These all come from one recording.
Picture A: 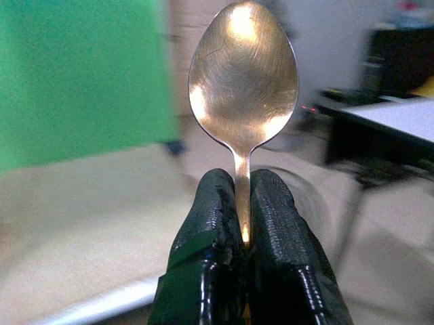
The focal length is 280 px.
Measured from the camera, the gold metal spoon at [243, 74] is 116 mm away.
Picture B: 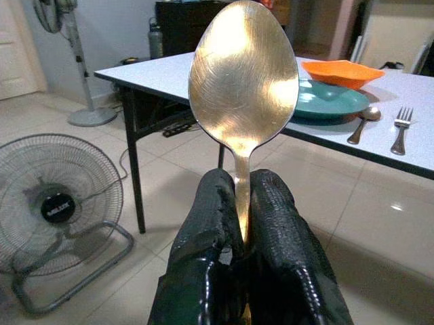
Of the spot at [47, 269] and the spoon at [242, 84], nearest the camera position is the spoon at [242, 84].
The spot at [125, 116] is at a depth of 836 mm.
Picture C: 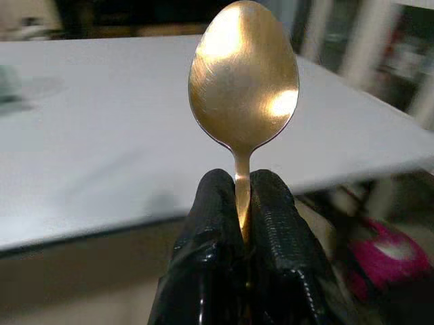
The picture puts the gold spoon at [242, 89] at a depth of 111 mm.
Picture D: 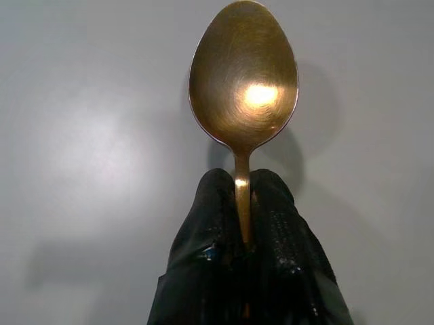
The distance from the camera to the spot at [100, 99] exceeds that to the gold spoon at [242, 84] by 34 mm.
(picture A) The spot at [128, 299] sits 284 mm from the camera.
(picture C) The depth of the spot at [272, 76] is 111 mm.
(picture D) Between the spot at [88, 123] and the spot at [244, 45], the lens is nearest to the spot at [244, 45].
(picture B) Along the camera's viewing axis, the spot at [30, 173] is 802 mm out.
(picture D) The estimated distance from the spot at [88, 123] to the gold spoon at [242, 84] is 83 mm.
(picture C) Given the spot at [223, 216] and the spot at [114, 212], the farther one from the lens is the spot at [114, 212].
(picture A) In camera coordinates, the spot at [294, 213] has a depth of 69 mm.
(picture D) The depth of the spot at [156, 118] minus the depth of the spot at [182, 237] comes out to 76 mm.
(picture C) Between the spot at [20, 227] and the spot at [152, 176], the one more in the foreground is the spot at [20, 227].
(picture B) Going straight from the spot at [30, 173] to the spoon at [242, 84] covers 889 mm.
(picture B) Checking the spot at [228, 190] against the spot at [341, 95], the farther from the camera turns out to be the spot at [341, 95].
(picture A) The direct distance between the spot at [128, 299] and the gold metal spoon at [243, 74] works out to 268 mm.
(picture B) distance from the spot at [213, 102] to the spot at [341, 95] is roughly 553 mm
